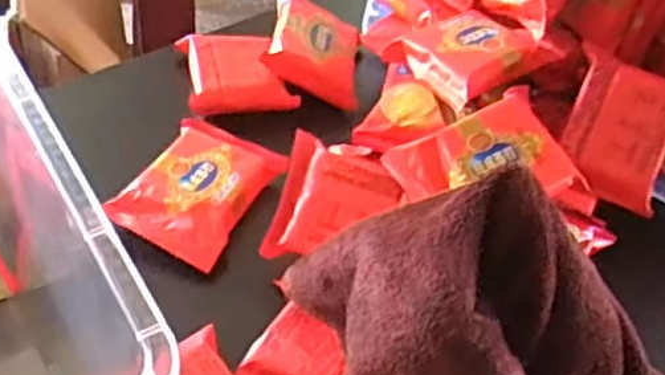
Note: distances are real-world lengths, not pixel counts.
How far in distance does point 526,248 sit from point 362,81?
33.7 cm

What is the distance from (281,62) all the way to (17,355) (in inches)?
9.65

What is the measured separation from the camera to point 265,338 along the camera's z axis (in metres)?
0.387

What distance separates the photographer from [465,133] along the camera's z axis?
1.389ft

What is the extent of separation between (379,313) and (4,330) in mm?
233

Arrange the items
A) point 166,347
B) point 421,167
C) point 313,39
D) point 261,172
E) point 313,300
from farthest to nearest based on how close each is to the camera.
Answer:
1. point 313,39
2. point 261,172
3. point 421,167
4. point 313,300
5. point 166,347

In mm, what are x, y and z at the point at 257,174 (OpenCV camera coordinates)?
(-45, -8, 472)

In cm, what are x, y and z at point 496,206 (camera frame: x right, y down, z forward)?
(5.1, 0.6, 24.9)

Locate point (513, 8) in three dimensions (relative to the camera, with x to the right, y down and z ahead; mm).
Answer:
(114, -112, 496)

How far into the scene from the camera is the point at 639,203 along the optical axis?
458mm

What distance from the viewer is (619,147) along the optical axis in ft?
1.504

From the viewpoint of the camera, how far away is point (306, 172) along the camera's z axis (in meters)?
0.435

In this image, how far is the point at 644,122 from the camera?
459mm

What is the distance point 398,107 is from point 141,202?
157 mm

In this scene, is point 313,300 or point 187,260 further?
point 187,260

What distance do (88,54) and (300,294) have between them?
489 mm

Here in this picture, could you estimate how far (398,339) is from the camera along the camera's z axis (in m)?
0.255

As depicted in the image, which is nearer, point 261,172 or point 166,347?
point 166,347

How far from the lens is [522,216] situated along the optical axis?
0.815 feet

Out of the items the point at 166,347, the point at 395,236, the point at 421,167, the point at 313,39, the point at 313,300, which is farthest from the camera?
the point at 313,39

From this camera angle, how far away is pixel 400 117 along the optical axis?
454 mm

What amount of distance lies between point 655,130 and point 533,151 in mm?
85

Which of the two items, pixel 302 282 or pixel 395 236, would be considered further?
pixel 302 282
